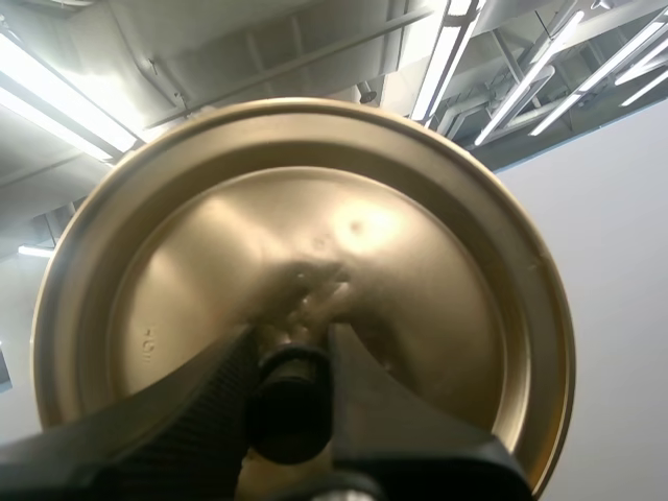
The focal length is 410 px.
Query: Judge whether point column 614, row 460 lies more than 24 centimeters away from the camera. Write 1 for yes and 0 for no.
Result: 1
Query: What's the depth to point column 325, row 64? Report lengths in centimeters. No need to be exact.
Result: I'd say 222 centimeters.
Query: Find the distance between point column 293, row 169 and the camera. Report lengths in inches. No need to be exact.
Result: Maybe 6 inches.
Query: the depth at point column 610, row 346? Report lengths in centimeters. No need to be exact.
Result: 54 centimeters, roughly.
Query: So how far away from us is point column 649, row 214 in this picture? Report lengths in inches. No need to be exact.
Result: Estimated at 22 inches.
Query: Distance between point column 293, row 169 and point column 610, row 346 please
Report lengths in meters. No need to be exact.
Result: Looks like 0.56 meters.
